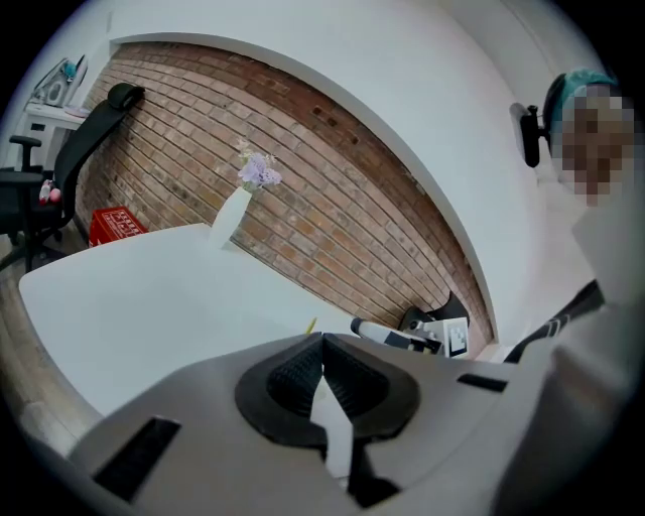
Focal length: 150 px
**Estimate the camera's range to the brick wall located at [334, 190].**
The depth is 0.576 m.

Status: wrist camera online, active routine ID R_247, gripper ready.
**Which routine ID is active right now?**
R_247

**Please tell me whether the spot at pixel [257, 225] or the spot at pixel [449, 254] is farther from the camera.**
The spot at pixel [449, 254] sits farther back.

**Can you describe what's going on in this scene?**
A wide, rounded view shows a room with a brick wall, a white table holding flowers in a white vase, and a black office chair at the left. A red box sits on the floor near the chair, and a person with a blurred face is at the right. Part of a grey and black gripper fills the bottom of the view.

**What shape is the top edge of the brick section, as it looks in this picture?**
It looks curved, like a wide arch.

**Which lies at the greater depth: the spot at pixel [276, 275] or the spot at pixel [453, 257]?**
The spot at pixel [453, 257] is more distant.

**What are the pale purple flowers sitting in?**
The flowers are in a white vase.

